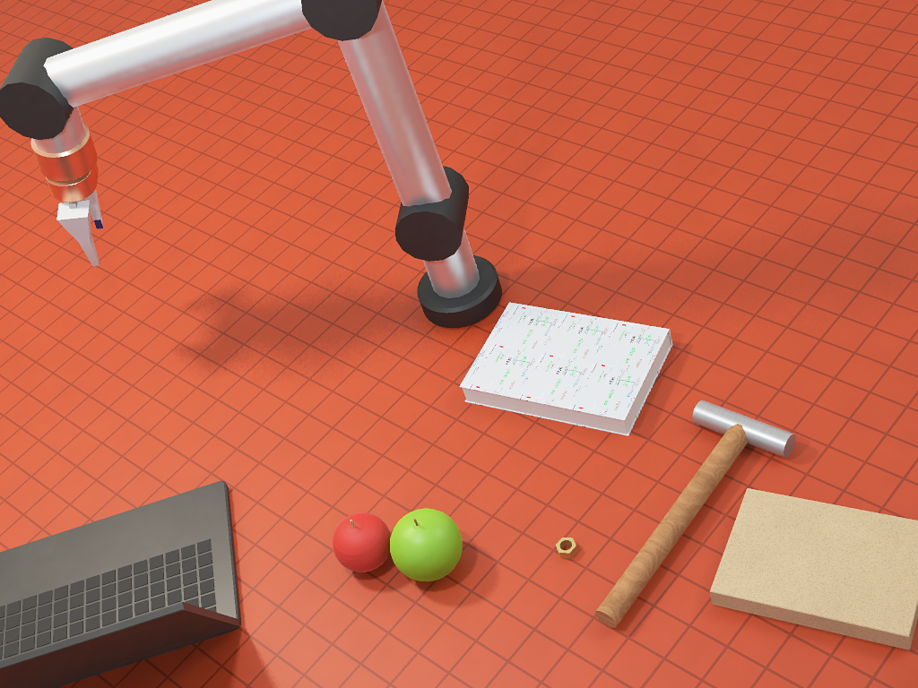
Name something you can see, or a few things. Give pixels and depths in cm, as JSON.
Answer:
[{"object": "box", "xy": [822, 568], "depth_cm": 129.5}, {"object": "book", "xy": [567, 367], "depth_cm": 155.5}]

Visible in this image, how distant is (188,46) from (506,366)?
0.506m

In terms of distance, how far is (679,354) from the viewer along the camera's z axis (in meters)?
1.564

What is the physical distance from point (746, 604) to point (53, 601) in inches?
30.21

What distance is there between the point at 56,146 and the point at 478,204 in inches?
22.44

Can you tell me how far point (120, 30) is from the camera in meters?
2.444

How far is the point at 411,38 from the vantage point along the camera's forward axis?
2184 millimetres

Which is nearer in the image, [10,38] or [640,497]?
[640,497]

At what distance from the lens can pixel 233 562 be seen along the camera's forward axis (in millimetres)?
1501

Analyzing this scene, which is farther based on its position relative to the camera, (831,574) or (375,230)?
(375,230)

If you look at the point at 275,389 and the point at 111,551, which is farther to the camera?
the point at 275,389

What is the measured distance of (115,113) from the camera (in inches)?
88.56

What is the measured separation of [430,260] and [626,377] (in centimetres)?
27.7

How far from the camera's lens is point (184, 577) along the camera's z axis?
59.01 inches

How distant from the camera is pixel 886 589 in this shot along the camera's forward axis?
126.3cm

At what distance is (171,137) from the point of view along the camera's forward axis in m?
2.155

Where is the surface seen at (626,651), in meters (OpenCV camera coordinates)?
(0.162, 0.299, 1.313)

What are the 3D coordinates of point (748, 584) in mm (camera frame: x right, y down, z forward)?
(279, 232, 1303)
